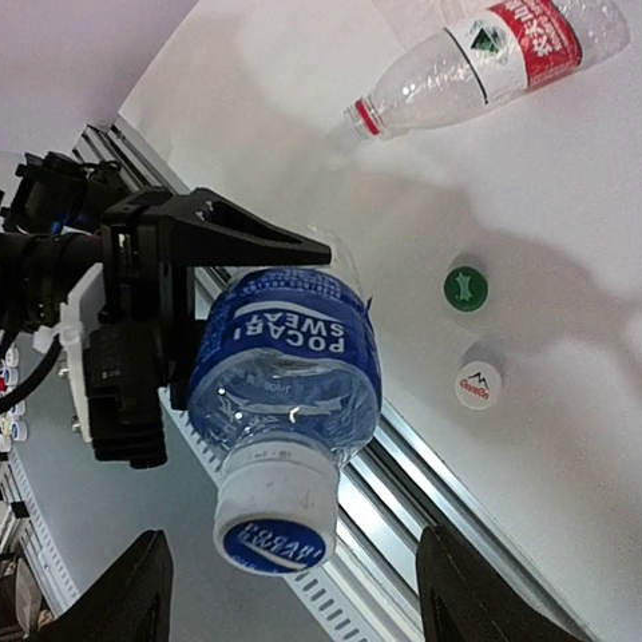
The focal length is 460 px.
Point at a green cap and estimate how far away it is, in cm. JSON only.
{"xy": [466, 289], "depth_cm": 28.8}
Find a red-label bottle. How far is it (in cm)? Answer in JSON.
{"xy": [487, 54], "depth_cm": 25.1}
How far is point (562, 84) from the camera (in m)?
0.269
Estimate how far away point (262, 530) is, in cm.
9.2
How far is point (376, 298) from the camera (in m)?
0.336
